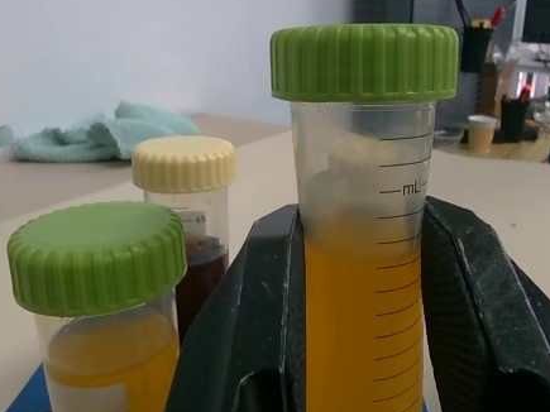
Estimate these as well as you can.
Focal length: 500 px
Operator: Determine whether the spot at pixel (348, 264) is positioned at a distance of less than 0.046 m from the camera.
Robot: nope
Operator: Determine whether the spot at pixel (498, 296) is positioned at a distance of less than 0.026 m from the camera.
Robot: nope
Operator: Determine whether the spot at pixel (148, 180) is positioned at a distance of less than 0.1 m from the camera.
Robot: nope
Operator: Determine whether the spot at pixel (17, 157) is positioned at a distance of less than 0.96 m from the camera.
Robot: yep
